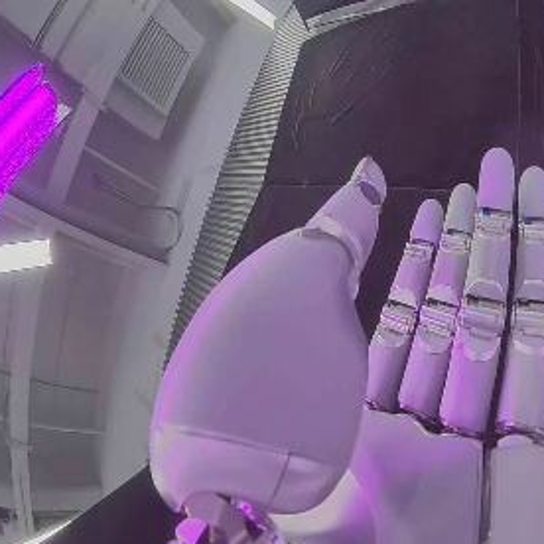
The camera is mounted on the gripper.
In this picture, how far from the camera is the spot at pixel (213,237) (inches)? 60.8 in
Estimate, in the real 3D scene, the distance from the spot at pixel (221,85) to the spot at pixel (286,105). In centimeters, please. 96.1 cm
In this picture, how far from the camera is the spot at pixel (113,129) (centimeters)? 170.7 cm
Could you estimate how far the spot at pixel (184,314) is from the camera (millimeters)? 1639 mm
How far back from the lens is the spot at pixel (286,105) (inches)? 50.5 in
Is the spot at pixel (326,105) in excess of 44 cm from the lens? yep
